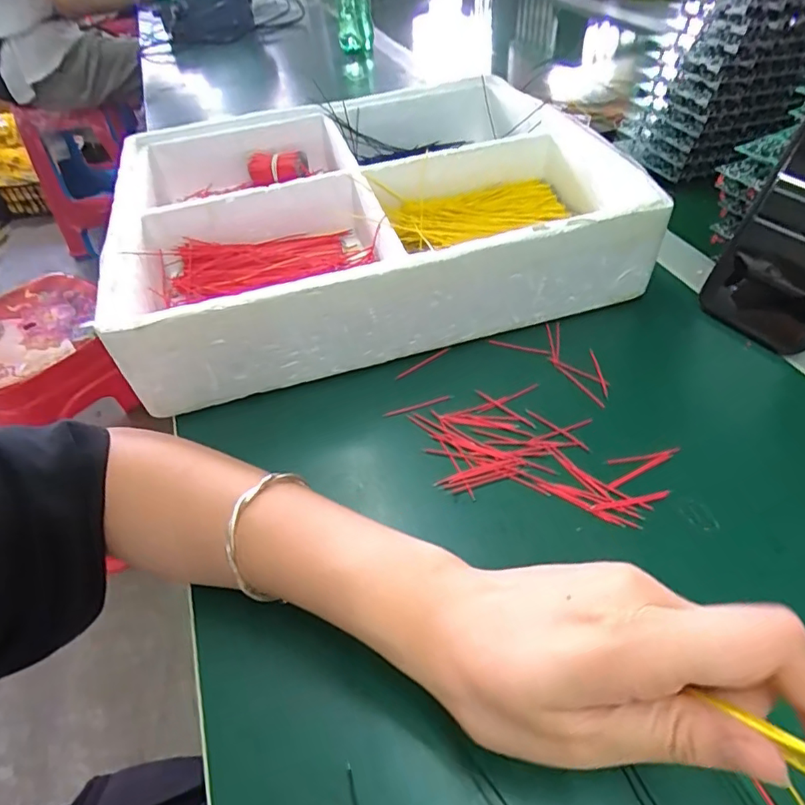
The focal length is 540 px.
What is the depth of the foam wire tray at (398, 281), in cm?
47.0
